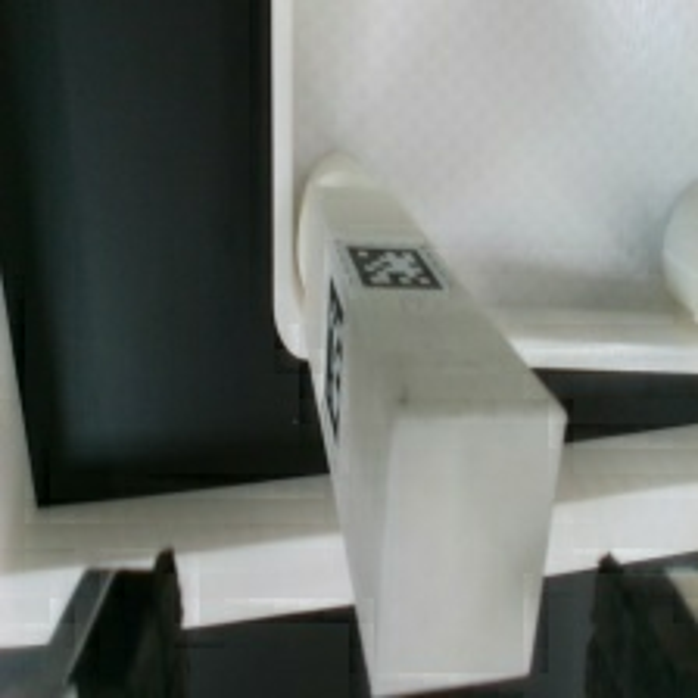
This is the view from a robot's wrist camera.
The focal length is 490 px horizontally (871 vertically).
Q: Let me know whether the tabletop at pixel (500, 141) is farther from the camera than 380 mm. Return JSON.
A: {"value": false}
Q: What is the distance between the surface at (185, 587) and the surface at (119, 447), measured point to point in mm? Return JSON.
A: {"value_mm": 49}
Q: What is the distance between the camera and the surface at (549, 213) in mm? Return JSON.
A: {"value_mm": 215}
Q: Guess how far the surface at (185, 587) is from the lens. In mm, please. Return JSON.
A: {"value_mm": 205}
